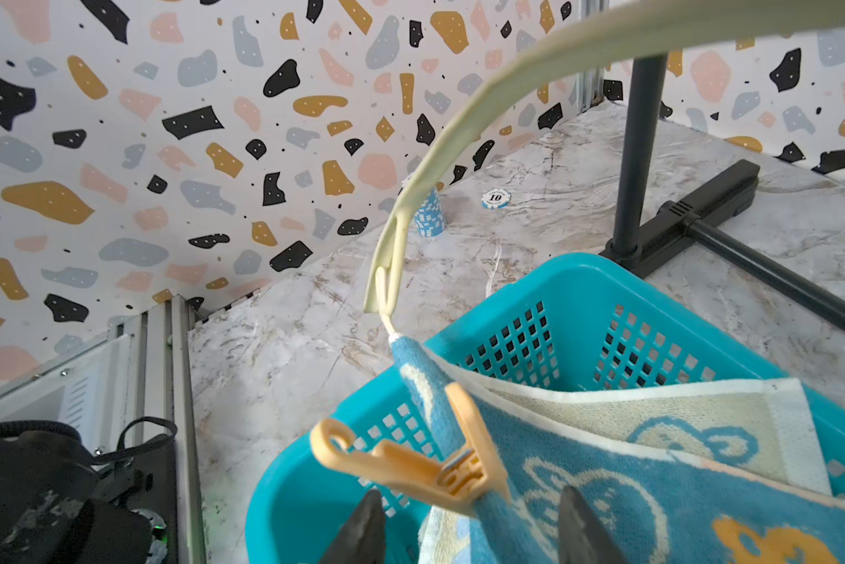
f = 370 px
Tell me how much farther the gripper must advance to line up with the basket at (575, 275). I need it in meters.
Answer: 0.183 m
